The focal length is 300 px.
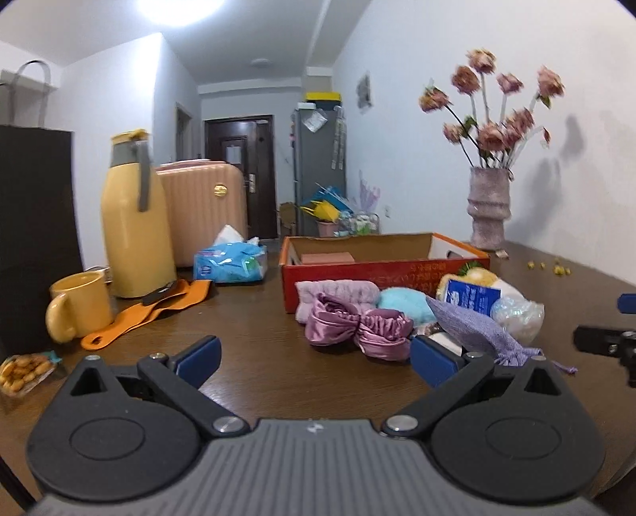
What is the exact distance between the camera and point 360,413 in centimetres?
22.2

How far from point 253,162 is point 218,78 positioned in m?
1.540

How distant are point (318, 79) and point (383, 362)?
403.2 centimetres

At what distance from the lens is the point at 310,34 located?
263.1 centimetres

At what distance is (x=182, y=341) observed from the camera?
336 millimetres

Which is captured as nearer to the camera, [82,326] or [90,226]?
[82,326]

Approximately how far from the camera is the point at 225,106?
424.3cm

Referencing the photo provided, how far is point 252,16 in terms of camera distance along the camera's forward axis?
6.941 feet

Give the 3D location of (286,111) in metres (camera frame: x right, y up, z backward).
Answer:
(-0.493, 2.525, -4.423)

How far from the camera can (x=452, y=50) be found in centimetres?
99.0

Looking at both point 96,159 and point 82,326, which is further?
point 96,159

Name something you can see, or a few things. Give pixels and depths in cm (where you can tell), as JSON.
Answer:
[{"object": "orange strap", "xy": [151, 312], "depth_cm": 40.6}, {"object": "yellow mug", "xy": [78, 310], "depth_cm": 31.2}, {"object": "lilac drawstring pouch", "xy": [473, 330], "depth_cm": 24.7}, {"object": "black paper bag", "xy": [32, 238]}, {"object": "blue tissue pack", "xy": [231, 264], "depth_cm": 53.4}, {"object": "open orange cardboard box", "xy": [382, 270], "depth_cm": 40.5}]

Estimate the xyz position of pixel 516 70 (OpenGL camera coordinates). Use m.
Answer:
(0.682, 0.663, -0.673)

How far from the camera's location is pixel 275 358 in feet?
1.013

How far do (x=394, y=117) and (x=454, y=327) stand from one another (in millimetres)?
1872

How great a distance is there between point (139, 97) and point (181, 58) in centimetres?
114.0

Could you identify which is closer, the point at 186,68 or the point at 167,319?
the point at 167,319

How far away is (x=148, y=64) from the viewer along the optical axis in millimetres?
2100
